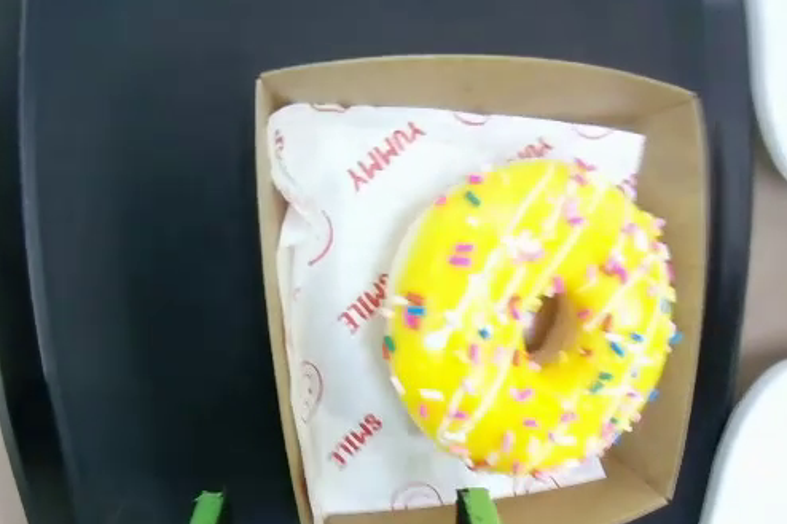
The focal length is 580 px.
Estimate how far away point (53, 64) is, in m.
0.14
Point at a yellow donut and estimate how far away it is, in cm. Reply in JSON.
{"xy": [536, 230], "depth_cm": 14.0}
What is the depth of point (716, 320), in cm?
20.9
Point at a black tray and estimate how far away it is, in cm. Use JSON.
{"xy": [112, 164], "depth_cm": 14.8}
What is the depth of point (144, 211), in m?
0.15
